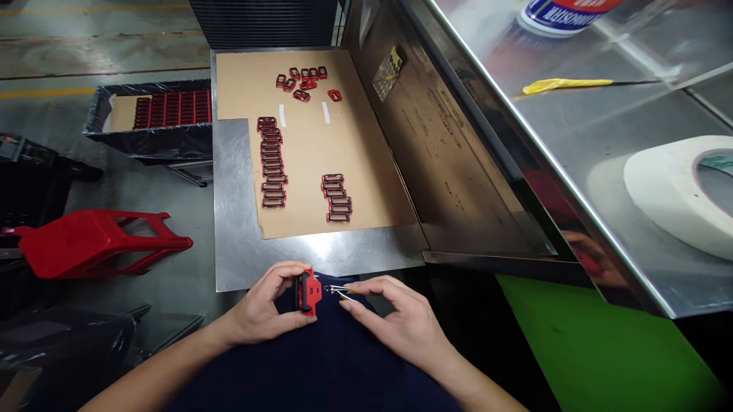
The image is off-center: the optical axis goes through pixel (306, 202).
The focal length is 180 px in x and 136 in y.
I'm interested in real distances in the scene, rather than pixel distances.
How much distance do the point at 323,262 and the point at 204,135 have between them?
2.687 feet

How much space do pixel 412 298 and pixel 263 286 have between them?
0.573ft

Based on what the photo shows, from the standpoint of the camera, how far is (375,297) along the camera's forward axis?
0.729 feet

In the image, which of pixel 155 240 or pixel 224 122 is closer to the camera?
pixel 224 122

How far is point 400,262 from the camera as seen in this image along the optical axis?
1.597 feet

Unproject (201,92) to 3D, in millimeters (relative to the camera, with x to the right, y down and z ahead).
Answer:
(-481, -673, 832)

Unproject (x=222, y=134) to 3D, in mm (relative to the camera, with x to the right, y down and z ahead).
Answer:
(-280, -296, 601)

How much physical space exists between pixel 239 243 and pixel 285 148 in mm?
407

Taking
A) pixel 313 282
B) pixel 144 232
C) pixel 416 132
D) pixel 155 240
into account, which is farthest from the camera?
pixel 144 232

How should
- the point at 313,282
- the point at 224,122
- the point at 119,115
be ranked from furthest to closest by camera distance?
the point at 119,115 → the point at 224,122 → the point at 313,282

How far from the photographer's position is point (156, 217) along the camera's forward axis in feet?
4.043

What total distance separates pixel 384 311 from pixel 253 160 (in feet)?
1.827

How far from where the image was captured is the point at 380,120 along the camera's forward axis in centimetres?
62.1

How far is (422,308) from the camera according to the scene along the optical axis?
19.8 centimetres

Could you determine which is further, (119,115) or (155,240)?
(155,240)

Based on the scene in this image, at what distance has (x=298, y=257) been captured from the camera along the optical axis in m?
0.481

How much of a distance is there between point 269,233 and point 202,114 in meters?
0.785

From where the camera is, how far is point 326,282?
0.417 metres

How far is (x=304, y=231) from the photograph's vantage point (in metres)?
0.502

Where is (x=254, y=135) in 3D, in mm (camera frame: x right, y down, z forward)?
(-170, -291, 594)

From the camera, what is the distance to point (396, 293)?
0.680 feet

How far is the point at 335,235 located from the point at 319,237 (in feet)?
0.154
